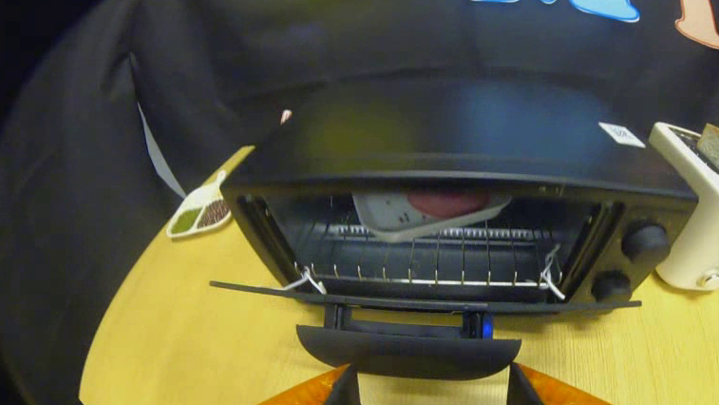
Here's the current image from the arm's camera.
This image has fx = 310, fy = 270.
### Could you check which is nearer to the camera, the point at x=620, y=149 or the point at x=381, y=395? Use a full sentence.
Of the point at x=620, y=149 and the point at x=381, y=395, nearest the camera position is the point at x=620, y=149.

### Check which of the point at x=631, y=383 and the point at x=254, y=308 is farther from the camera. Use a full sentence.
From the camera's viewpoint, the farther of the point at x=631, y=383 and the point at x=254, y=308 is the point at x=254, y=308.

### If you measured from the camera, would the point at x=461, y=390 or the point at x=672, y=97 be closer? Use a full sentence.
In the comparison between the point at x=461, y=390 and the point at x=672, y=97, the closer to the camera is the point at x=461, y=390.

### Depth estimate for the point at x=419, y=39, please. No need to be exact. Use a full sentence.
The distance from the camera to the point at x=419, y=39 is 54 centimetres.

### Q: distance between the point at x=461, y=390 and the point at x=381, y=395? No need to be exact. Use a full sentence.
The distance of the point at x=461, y=390 from the point at x=381, y=395 is about 7 centimetres.

